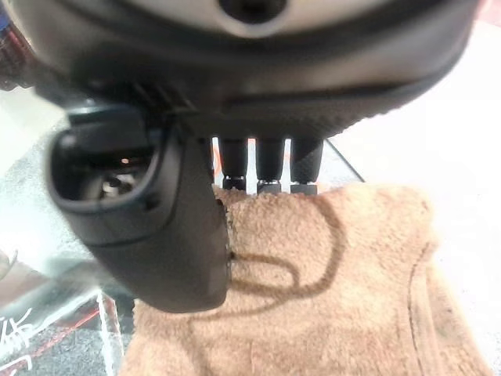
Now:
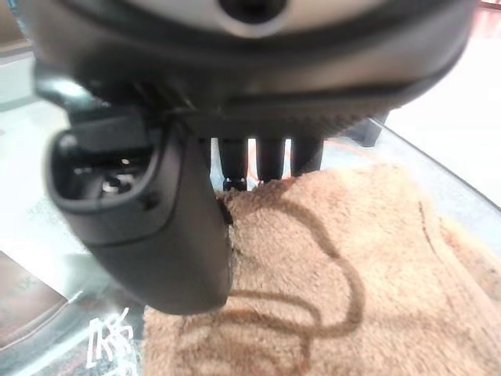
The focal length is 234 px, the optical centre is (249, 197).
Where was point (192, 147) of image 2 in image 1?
on the gripper
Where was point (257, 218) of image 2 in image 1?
moved
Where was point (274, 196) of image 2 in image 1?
moved
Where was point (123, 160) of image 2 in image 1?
on the gripper
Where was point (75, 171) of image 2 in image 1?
on the gripper
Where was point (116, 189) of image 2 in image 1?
on the gripper
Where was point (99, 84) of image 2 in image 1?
on the gripper
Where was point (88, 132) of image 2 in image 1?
on the gripper
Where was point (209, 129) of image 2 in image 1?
on the gripper
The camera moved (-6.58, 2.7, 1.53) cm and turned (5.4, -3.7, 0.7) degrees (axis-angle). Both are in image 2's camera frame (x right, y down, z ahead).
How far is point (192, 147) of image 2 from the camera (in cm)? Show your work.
In image 1: it moves with the camera, so can't triangulate
Depth by eye ≈ 6.1 cm
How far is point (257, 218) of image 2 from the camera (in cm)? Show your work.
In image 1: it moved, so can't triangulate
Depth by eye ≈ 10.4 cm
